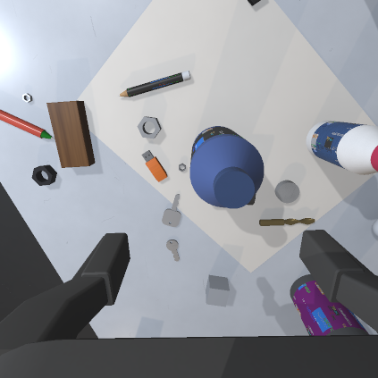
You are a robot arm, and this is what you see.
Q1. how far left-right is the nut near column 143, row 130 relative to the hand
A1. left: 7.0 centimeters

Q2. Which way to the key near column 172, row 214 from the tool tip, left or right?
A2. left

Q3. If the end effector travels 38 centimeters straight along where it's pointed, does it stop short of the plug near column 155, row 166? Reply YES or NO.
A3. NO

